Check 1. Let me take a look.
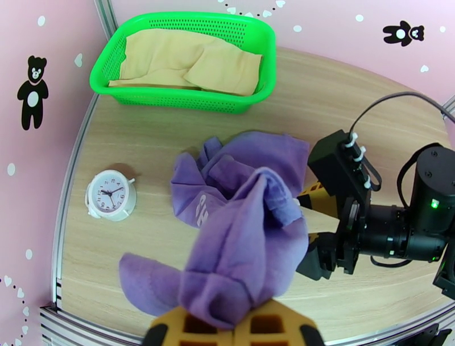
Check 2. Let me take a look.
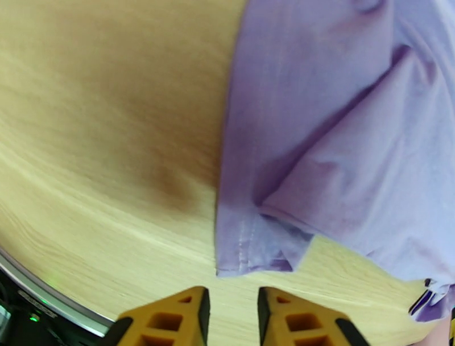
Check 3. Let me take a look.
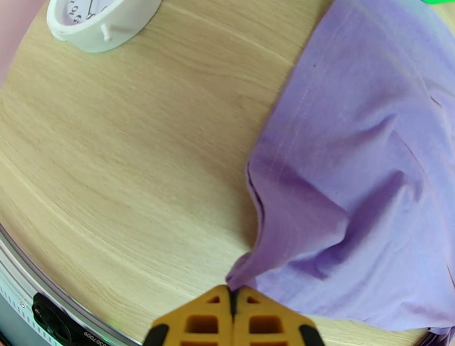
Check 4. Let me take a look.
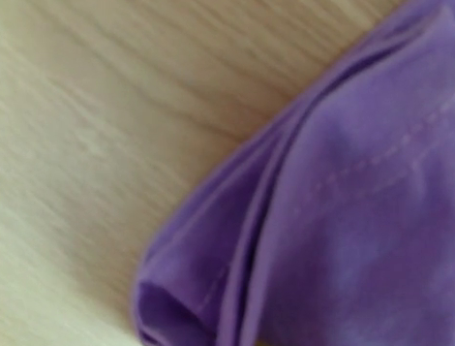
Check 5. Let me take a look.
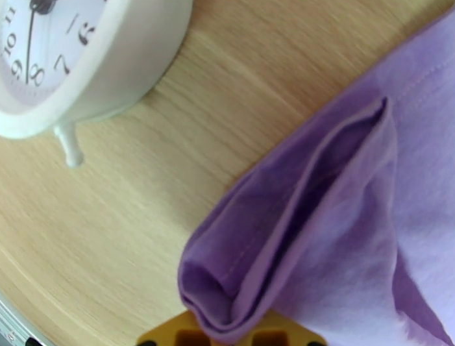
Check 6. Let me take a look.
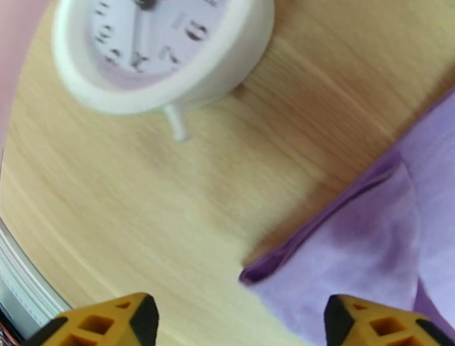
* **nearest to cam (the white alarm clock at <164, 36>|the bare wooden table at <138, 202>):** The white alarm clock
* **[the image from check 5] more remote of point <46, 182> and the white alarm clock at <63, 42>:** Point <46, 182>
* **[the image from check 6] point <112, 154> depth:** 0.134 m
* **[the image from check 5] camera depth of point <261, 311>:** 0.073 m
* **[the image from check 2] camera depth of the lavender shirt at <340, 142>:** 0.117 m
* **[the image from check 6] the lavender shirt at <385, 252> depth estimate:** 0.106 m
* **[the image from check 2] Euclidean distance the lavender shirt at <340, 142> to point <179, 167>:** 0.084 m
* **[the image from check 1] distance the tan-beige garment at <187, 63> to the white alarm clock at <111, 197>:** 0.311 m
